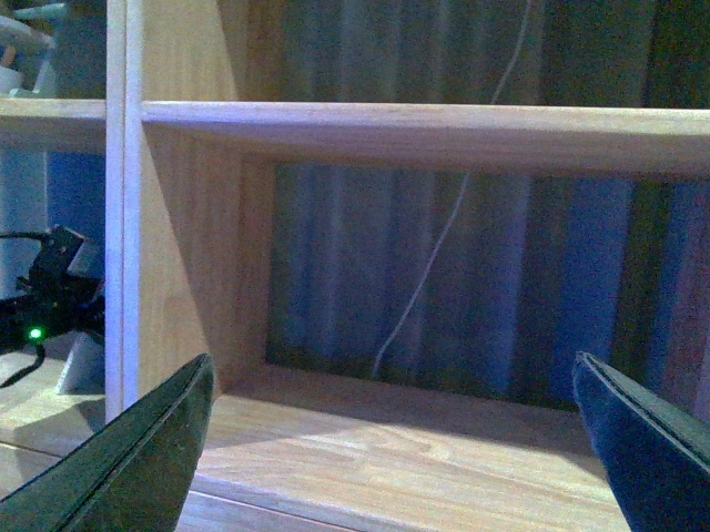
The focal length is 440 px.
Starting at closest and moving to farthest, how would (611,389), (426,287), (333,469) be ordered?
(611,389) → (333,469) → (426,287)

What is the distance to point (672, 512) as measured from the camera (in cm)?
7.3

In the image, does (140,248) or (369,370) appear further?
(369,370)

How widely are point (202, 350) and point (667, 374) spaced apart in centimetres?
57.4

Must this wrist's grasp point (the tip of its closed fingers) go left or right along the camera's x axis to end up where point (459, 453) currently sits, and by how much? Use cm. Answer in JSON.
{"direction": "right", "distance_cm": 10.6}

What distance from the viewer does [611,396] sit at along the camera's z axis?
0.086 m

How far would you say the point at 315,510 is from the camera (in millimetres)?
387

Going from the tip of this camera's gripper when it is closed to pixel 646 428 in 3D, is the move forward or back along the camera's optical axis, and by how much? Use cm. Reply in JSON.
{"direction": "back", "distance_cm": 2.2}

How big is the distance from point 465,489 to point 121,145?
17.47 inches

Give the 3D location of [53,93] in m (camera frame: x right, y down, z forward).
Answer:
(-0.348, -0.205, 0.505)

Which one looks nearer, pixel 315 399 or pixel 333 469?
pixel 333 469

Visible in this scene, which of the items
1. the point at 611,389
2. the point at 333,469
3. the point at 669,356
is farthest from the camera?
the point at 669,356

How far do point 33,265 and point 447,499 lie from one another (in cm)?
48.6

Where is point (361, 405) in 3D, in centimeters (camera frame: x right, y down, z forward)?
(0.8, 17.7, 58.2)

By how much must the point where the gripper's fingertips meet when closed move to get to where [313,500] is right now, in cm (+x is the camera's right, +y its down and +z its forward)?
(-4.5, 18.1, 28.8)

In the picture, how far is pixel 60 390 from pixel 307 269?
1.251 feet

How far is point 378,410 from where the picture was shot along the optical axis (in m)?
0.568

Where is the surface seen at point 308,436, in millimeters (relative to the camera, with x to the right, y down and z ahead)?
(-52, 184, 491)

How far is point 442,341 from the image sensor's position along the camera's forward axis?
70.7cm

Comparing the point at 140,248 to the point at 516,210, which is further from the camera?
the point at 516,210

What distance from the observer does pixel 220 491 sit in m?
0.405

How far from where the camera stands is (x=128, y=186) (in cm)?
38.6

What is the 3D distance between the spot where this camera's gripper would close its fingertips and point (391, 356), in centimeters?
64.1

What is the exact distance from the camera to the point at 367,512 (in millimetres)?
377

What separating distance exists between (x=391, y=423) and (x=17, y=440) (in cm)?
40.7

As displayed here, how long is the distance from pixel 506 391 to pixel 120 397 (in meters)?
0.543

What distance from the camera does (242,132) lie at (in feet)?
1.350
